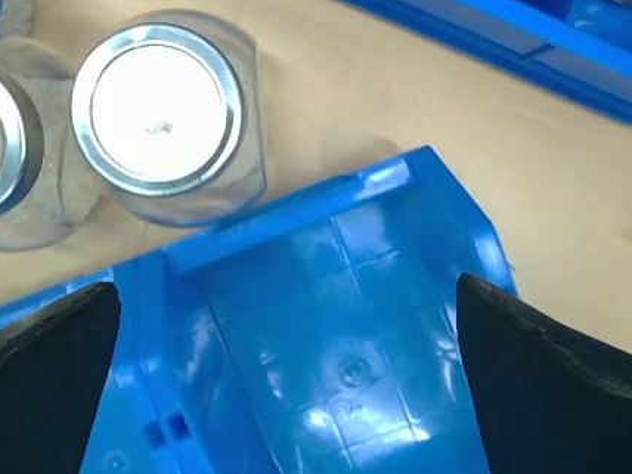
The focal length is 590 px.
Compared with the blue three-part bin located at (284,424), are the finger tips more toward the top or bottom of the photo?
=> top
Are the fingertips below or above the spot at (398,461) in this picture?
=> above
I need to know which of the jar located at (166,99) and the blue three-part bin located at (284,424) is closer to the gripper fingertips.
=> jar
